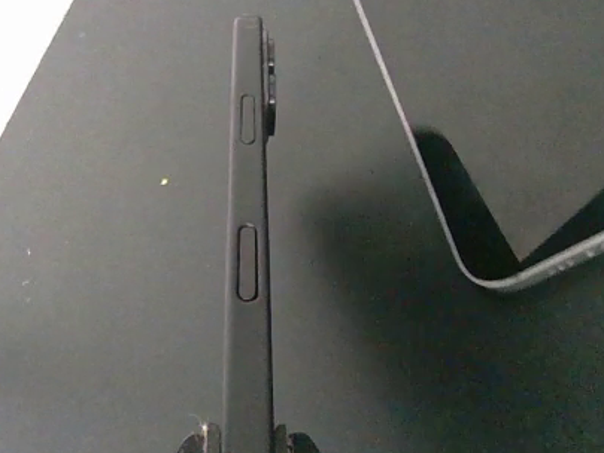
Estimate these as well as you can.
Q1. Measure point (x=114, y=24) to point (x=310, y=179), straight line. Measure in centimeters.
A1. The straight-line distance between point (x=114, y=24) and point (x=310, y=179) is 25.0 centimetres.

Q2. Give the 3D distance separating point (x=85, y=216) and the silver-rimmed phone near (x=513, y=94). Measure in centimeters.
A2. The 3D distance between point (x=85, y=216) and the silver-rimmed phone near (x=513, y=94) comes to 25.8 centimetres.

Q3. Which is closer to where the photo was taken from, the silver-rimmed phone near (x=513, y=94) or point (x=355, y=145)?
A3. Comparing the silver-rimmed phone near (x=513, y=94) and point (x=355, y=145), the smaller distance from the camera belongs to the silver-rimmed phone near (x=513, y=94).

Q4. How far off is point (x=179, y=379) from whoever took this picture, in centimeters?
A4. The distance from the camera to point (x=179, y=379) comes out to 23.4 centimetres.

Q5. Please tell me the depth of point (x=310, y=179) as seen from the camera. Measure in centimeters.
A5. Point (x=310, y=179) sits 21.3 centimetres from the camera.

Q6. Is point (x=565, y=416) set back farther from the camera than point (x=114, y=24)? (yes/no)
A6. No

Q7. Tell me how far into the scene point (x=85, y=216) sits, measured from the camera. Measure in centimeters.
A7. Along the camera's viewing axis, point (x=85, y=216) is 34.0 centimetres out.

